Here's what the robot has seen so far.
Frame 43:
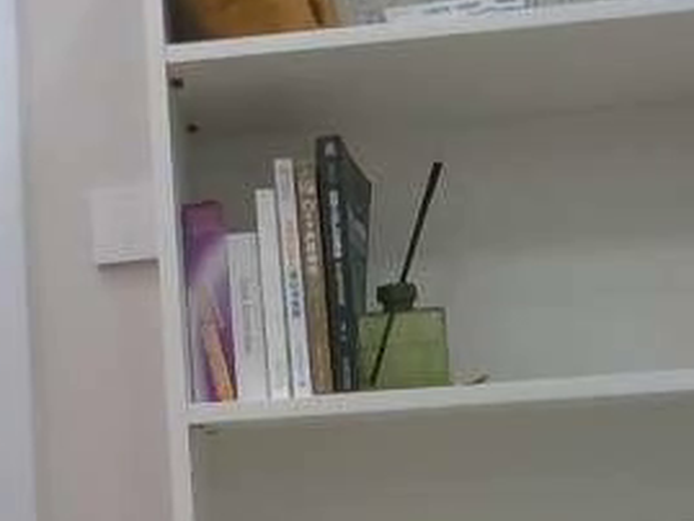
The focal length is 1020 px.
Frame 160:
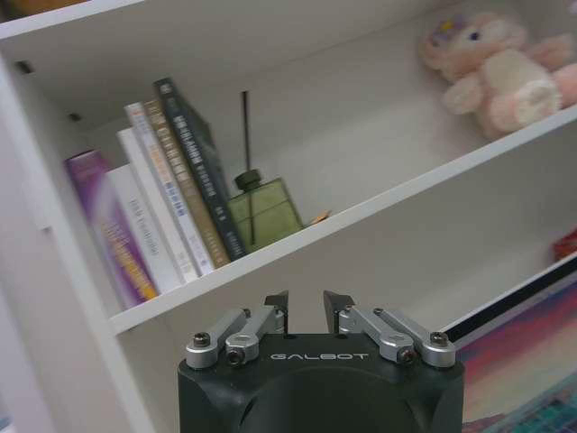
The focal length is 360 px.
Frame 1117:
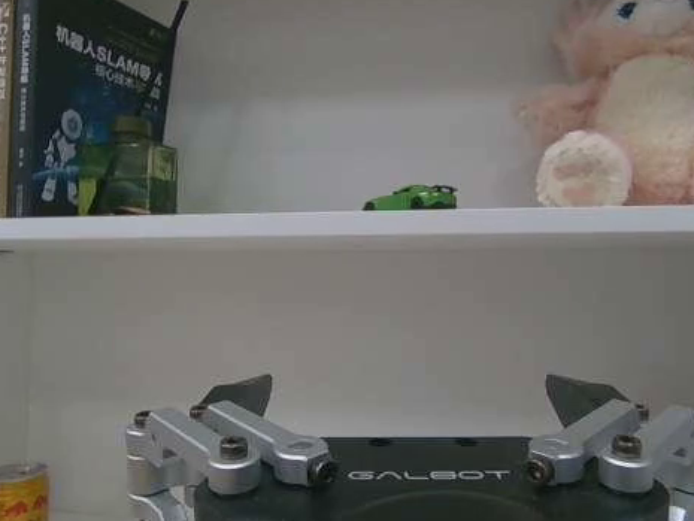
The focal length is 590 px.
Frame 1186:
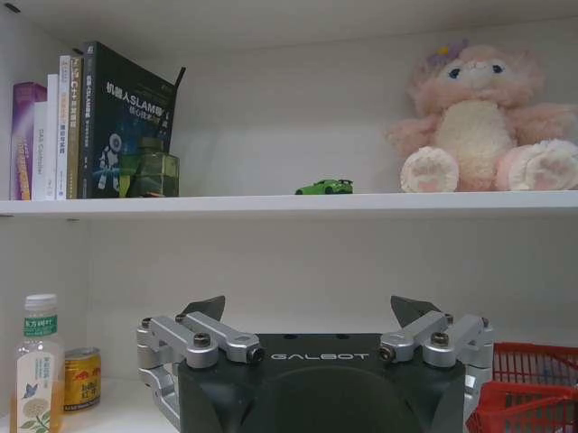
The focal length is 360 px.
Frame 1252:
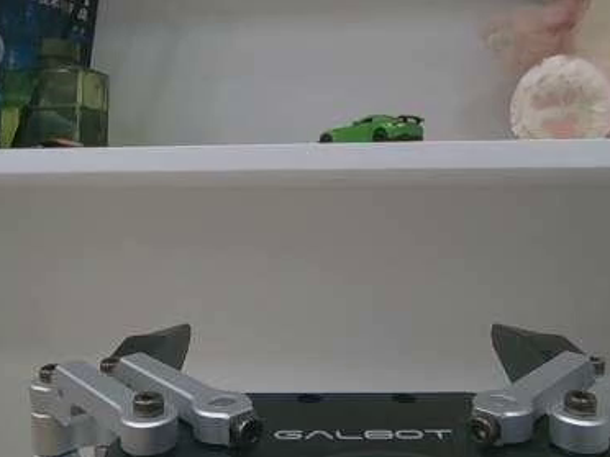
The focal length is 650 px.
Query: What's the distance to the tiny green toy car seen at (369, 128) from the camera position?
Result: about 453mm
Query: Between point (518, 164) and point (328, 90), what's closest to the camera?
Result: point (518, 164)
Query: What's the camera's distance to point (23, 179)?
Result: about 550mm
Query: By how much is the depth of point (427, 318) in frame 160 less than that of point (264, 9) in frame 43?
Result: 347mm
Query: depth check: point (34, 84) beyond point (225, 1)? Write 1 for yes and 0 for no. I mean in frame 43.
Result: 1
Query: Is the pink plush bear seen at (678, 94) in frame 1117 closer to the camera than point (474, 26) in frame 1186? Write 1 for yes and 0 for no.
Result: 1
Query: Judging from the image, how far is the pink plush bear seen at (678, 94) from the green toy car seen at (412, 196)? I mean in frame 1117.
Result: about 248mm
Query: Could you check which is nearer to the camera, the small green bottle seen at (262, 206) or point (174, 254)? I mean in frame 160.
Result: point (174, 254)
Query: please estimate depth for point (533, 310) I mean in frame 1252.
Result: about 633mm
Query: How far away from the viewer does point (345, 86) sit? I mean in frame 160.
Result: about 702mm
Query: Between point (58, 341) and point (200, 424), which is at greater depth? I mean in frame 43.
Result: point (58, 341)
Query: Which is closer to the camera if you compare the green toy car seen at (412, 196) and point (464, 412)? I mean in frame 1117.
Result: the green toy car seen at (412, 196)
